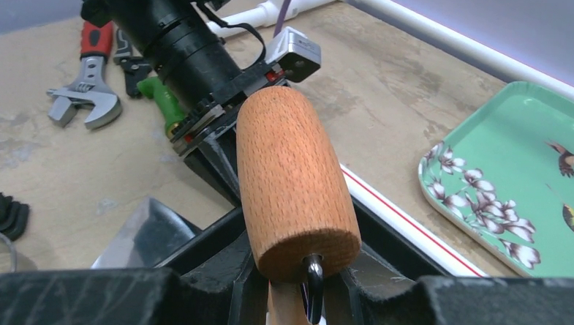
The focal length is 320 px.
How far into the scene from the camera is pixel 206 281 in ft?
0.235

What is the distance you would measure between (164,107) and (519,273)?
14.39 inches

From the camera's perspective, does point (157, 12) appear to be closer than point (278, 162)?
No

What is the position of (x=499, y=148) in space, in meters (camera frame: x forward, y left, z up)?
(0.359, -0.249, 0.017)

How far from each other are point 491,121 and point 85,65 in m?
0.504

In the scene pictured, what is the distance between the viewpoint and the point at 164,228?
26.6cm

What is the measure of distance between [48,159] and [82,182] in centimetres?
4.7

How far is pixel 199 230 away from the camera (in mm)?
268

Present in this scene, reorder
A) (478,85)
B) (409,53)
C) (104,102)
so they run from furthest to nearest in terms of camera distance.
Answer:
(409,53) → (478,85) → (104,102)

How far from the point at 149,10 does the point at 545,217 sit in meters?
0.394

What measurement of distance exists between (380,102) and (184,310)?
0.402m

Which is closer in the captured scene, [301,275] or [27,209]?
[301,275]

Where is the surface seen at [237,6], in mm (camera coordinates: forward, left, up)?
(552, 84, 266)

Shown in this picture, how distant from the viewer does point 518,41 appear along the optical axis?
0.461 meters

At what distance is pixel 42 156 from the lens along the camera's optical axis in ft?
1.014

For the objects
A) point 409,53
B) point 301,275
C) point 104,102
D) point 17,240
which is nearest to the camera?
point 301,275

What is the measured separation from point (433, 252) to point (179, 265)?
0.192 meters

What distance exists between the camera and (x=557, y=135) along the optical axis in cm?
38.4

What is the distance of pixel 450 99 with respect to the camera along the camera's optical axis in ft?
1.389

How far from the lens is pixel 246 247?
0.100 meters

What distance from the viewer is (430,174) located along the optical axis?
12.77 inches

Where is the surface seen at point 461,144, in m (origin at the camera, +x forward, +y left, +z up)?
(0.358, -0.203, 0.021)
